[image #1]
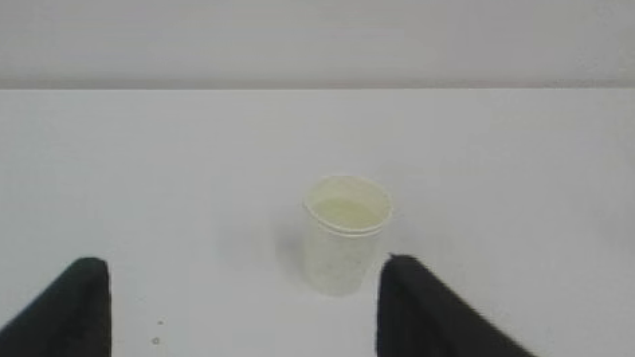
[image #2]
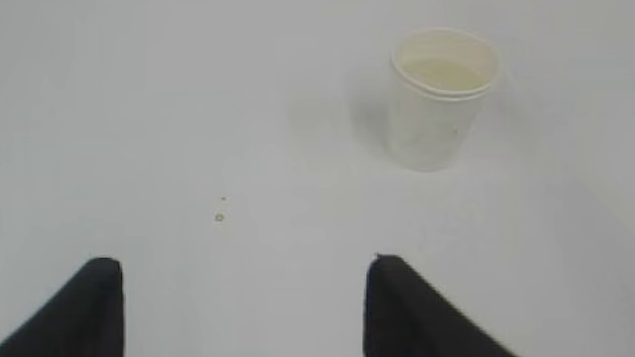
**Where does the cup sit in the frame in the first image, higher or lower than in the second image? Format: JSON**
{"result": "lower"}

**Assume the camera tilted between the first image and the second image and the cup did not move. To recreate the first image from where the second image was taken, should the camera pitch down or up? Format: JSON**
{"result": "up"}

